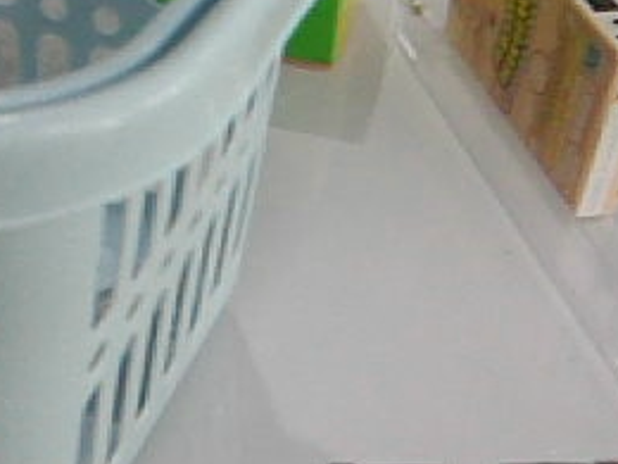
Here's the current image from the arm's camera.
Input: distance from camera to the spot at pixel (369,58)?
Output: 23.5 inches
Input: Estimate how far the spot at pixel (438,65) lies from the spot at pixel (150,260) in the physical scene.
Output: 12.6 inches
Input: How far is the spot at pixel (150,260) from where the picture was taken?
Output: 12.0 inches
